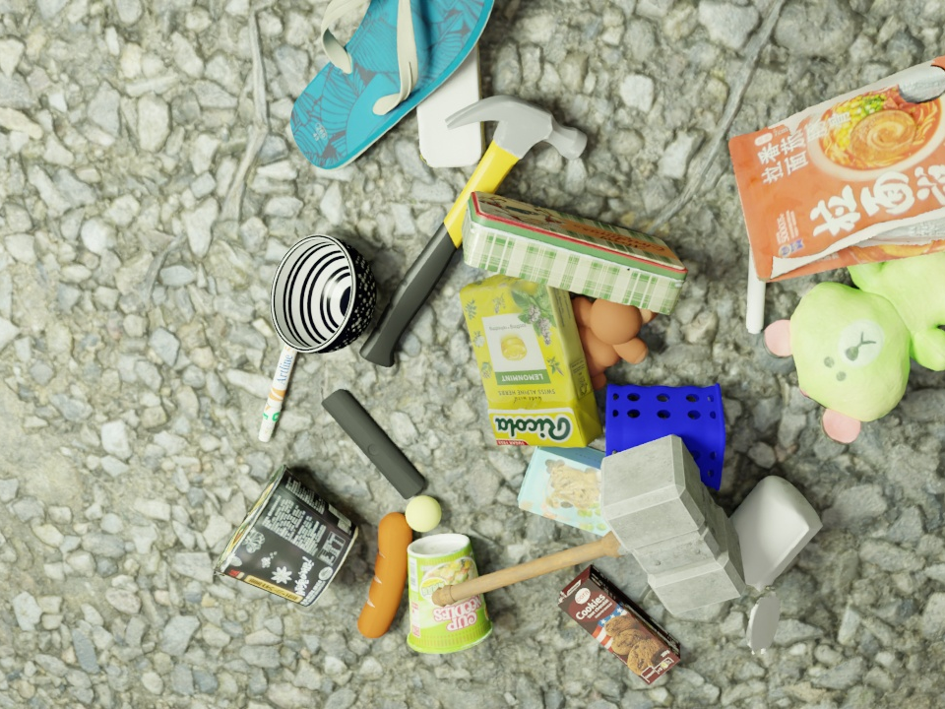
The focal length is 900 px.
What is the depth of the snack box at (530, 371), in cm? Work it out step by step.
Opposite edges: (509, 276), (552, 446)
Real size: about 17.8 cm
Size in pixels = sqrt((552 - 509)^2 + (446 - 276)^2) = 175 px
Depth = focal length * real size / size in pixels = 900 * 17.8 / 175 = 91.5 cm
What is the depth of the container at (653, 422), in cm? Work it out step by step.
Opposite edges: (605, 437), (726, 437)
Real size: about 12.2 cm
Size in pixels = 726 - 605 = 121 px
Depth = focal length * real size / size in pixels = 900 * 12.2 / 121 = 90.7 cm
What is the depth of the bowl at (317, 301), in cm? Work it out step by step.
Opposite edges: (323, 234), (323, 353)
Real size: about 12.2 cm
Size in pixels = 353 - 234 = 119 px
Depth = focal length * real size / size in pixels = 900 * 12.2 / 119 = 92.3 cm
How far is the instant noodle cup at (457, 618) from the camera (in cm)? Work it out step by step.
Opposite edges: (449, 533), (449, 653)
Real size: about 13.5 cm
Size in pixels = 653 - 533 = 120 px
Depth = focal length * real size / size in pixels = 900 * 13.5 / 120 = 101.2 cm
